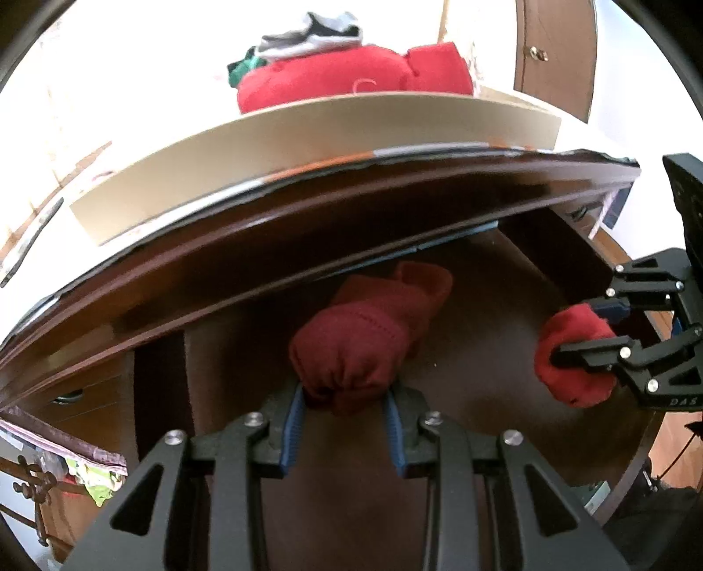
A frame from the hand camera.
Operator: Between the tan board at (306, 143) and the spot at (559, 295), which is at greater depth?
Robot: The spot at (559, 295)
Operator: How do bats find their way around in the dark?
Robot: Most bats use echolocation, making high-pitched calls and listening for the echoes.
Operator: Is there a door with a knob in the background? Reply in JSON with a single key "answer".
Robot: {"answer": "yes"}
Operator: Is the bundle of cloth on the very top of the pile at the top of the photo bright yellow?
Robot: No, the cloth on top of that pile is grey and white.
Operator: What's the camera-distance offset of the spot at (320, 105) beyond the spot at (430, 448)? Report lengths in cm.
Robot: ~3.2 cm
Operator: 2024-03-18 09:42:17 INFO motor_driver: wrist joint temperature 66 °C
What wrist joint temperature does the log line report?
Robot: 66 °C
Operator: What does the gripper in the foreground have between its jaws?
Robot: a dark red cloth bundle
